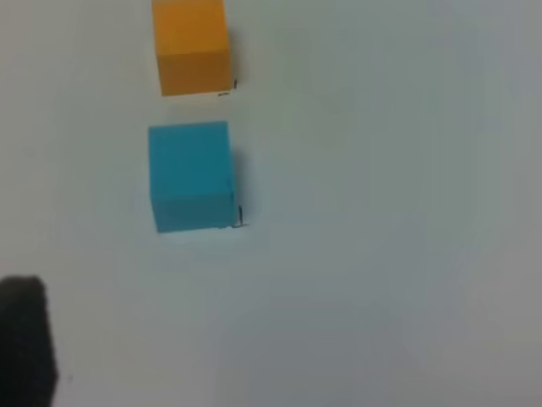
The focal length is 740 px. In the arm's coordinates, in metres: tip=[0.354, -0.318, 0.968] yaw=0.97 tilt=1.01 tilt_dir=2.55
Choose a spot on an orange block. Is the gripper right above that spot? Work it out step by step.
Orange block: at (190, 42)
Going straight down, the gripper lands: below the picture
Gap right in the picture ~ -0.048 m
Gap up in the picture ~ 0.219 m
Picture right, in the arm's axes = (cos(yaw), sin(yaw)) = (cos(0.97), sin(0.97)) = (0.565, 0.825)
Picture up, in the arm's axes = (-sin(yaw), cos(yaw)) = (-0.825, 0.565)
Move = gap right * picture right + gap up * picture up = -0.048 * (0.565, 0.825) + 0.219 * (-0.825, 0.565) = (-0.208, 0.084) m
New position = tip + move = (0.354, -0.318) + (-0.208, 0.084) = (0.146, -0.234) m
Length of the move = sqrt((-0.208)**2 + 0.084**2) = 0.224 m
Lined up (within 0.02 m)? 0.224 >= 0.02, so no
